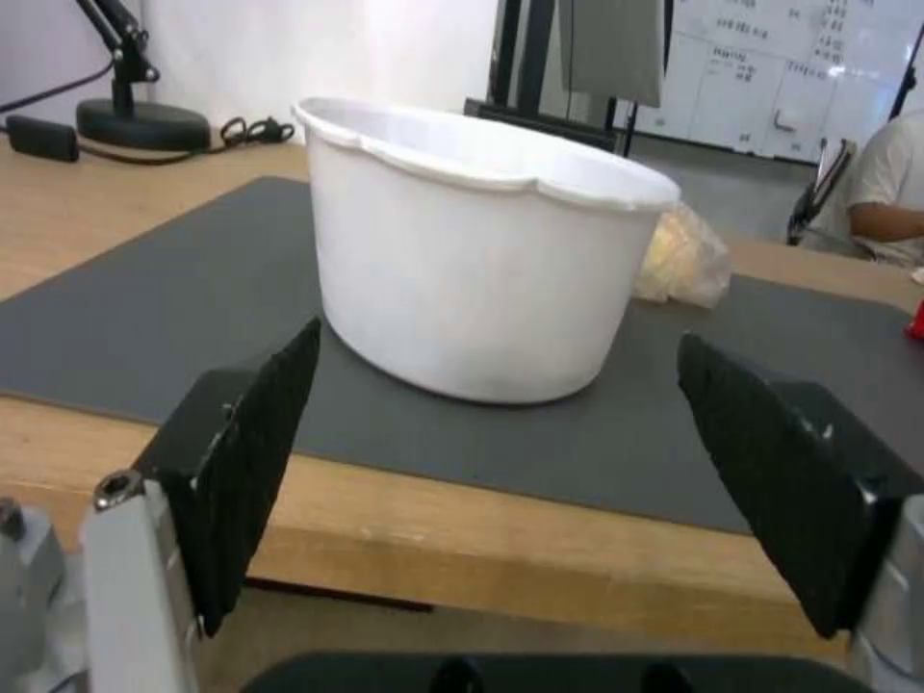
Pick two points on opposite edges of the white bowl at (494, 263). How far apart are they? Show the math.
Physical size ≈ 17.3 cm
Edges: (313, 220), (629, 295)
Size in the image = √((629 - 313)² + (295 - 220)²) = 325 px
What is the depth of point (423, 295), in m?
0.222
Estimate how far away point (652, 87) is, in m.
1.661
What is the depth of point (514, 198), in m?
0.197
